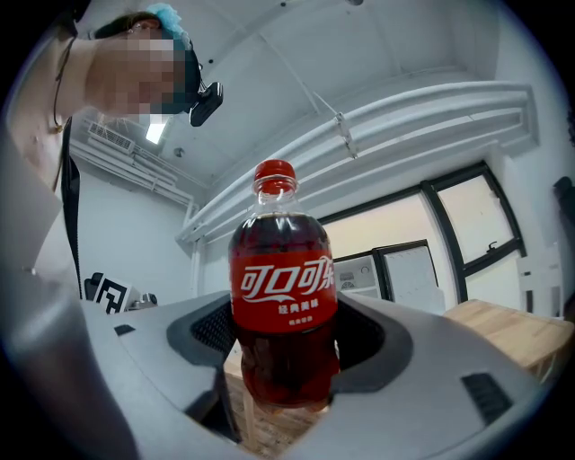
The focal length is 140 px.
How far off is the spot at (280, 314) from whoever took this picture?

67 millimetres

Range to the spot at (180, 242)?

2158 millimetres

Distance of the spot at (280, 314) relative to the spot at (218, 224)?

1968 millimetres

How far away from the viewer does the spot at (367, 159) sit?

1020 millimetres

